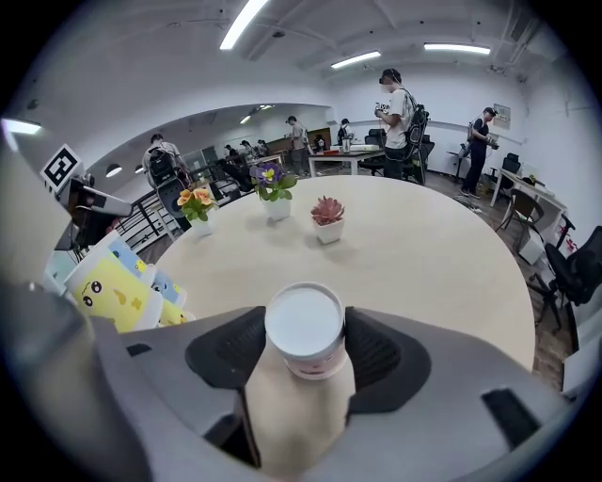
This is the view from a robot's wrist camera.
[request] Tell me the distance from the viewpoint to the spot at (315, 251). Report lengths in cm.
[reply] 25.9 cm.
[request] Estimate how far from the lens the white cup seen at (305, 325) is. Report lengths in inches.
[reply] 3.2 in.
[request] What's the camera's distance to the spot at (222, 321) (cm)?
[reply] 6.2 cm.
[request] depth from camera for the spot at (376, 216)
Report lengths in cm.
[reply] 32.3 cm.
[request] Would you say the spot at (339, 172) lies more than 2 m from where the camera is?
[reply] Yes.
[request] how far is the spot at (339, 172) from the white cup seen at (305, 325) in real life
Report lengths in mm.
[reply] 4211 mm.
